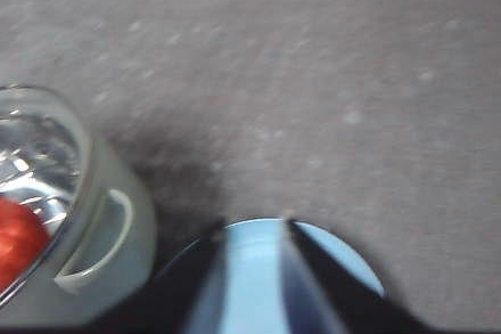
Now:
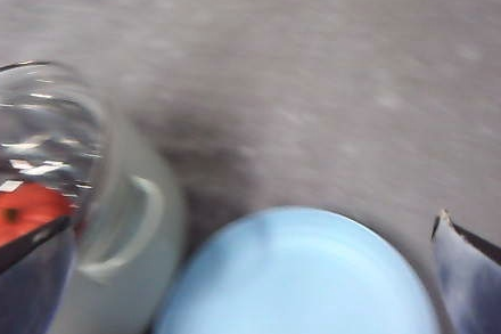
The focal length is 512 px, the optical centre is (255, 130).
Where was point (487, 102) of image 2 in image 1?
[443, 119]
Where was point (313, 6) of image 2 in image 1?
[281, 30]
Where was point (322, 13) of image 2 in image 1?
[290, 36]
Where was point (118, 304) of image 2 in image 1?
[89, 312]
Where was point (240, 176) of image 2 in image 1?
[210, 190]
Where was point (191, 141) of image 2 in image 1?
[162, 157]
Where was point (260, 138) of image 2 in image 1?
[229, 154]
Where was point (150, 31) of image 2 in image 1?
[123, 52]
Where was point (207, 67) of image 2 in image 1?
[179, 87]
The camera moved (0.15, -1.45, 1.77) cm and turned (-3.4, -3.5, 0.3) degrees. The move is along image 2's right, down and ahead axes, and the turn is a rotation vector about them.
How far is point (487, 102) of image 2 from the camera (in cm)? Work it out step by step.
Same point in image 1: (443, 119)
Lens distortion: small
Without the rotation = (443, 119) rotated by (3.4, 3.5, -0.3) degrees = (480, 87)
Disparity in y = 87 - 102 = -15 px
Pixels from centre = 87 - 130 = -43 px
Depth = (focal length * move down - pixels from centre * move ahead) / disparity = (512 * (-1.45) - (-43) * 1.77) / (-15) = (-742.4 - (-76.11)) / (-15) = -666.29 / (-15) = 44.4 cm
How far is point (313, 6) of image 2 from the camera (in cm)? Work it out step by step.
Same point in image 1: (281, 30)
Lens distortion: small
Without the rotation = (281, 30) rotated by (3.4, 3.5, -0.3) degrees = (312, -3)
Disparity in y = -3 - 6 = -9 px, too small to triangulate
Estimated depth: about 60.4 cm
